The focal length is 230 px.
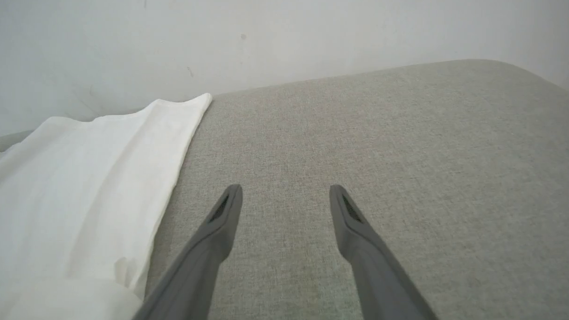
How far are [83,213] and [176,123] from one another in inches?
5.14

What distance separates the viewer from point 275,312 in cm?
12.4

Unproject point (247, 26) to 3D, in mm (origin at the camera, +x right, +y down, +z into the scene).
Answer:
(-70, -252, 432)

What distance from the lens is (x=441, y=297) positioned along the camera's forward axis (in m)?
0.12

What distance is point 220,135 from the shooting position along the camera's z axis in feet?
0.82

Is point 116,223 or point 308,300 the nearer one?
point 308,300

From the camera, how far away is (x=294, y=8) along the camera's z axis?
0.41 m

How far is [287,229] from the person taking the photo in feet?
0.51

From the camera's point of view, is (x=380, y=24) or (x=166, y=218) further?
(x=380, y=24)

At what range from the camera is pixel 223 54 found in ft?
1.52

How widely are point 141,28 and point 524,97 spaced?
58.6 cm

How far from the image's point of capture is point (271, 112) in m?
0.27

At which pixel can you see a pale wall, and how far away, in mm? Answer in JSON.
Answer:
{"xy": [269, 32], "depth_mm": 442}

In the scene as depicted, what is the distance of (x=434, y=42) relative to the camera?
0.46 m

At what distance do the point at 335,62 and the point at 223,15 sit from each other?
23.8 centimetres

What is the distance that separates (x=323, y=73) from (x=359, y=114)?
297 millimetres

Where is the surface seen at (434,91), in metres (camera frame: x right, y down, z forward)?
(0.172, -0.079, 0.259)

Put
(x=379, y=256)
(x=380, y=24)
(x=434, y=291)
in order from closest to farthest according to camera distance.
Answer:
1. (x=379, y=256)
2. (x=434, y=291)
3. (x=380, y=24)
